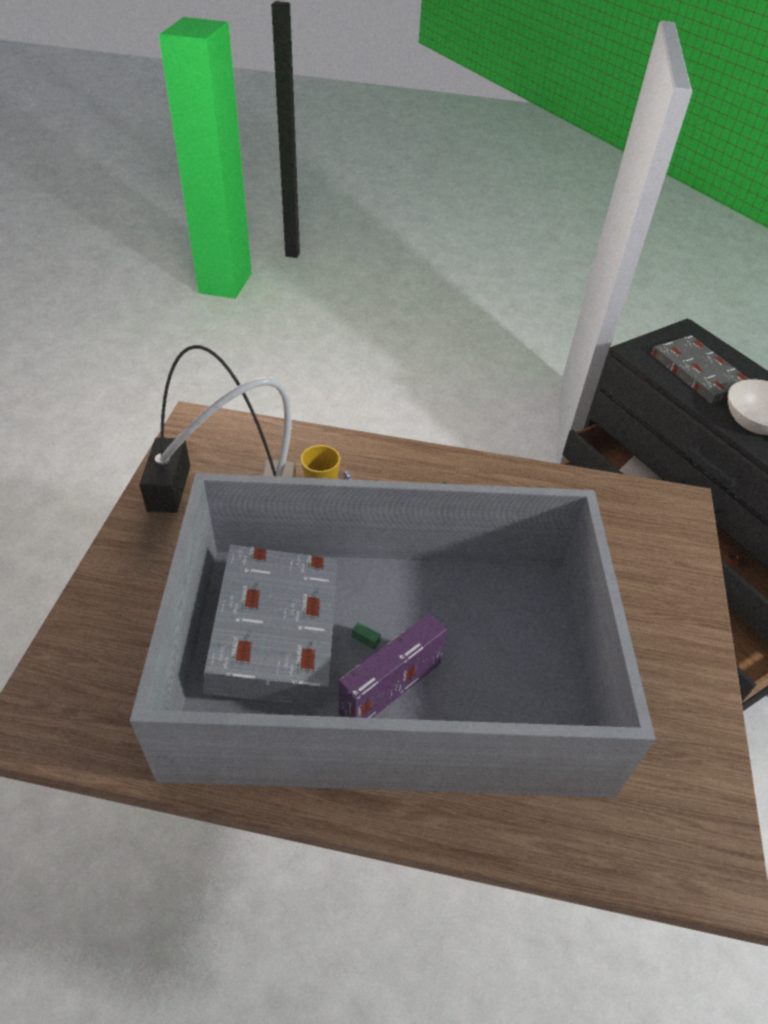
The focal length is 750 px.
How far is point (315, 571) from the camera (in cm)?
113.1
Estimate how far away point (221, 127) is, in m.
2.610
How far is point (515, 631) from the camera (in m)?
1.149
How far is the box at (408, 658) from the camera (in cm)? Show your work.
Real size ≈ 18.4 cm
Edge pixels: (338, 711), (446, 630)
Size in pixels = √((446 − 338)² + (711 − 630)²) = 135 px
Depth = focal length × real size ÷ size in pixels = 750 × 18.4 ÷ 135 = 102.2 cm
